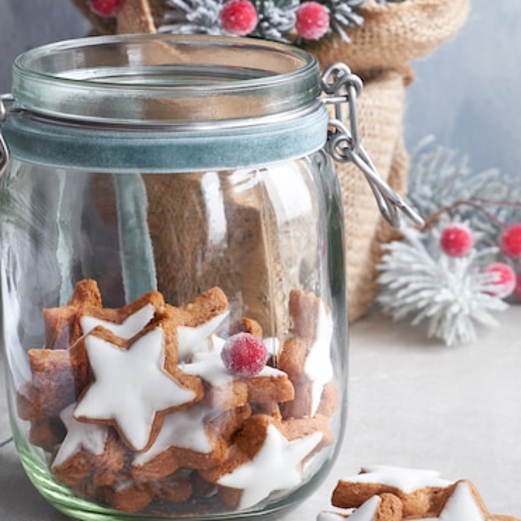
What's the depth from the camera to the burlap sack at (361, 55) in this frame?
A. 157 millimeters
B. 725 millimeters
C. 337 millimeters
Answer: B
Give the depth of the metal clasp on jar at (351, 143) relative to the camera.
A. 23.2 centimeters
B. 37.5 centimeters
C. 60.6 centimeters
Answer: C
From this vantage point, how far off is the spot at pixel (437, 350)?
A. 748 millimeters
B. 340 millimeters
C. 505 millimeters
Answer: A
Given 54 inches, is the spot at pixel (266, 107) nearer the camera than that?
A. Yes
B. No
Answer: A
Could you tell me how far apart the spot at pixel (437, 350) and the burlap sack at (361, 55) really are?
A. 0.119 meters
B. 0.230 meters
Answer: A
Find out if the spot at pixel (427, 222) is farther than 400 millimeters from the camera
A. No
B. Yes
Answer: B
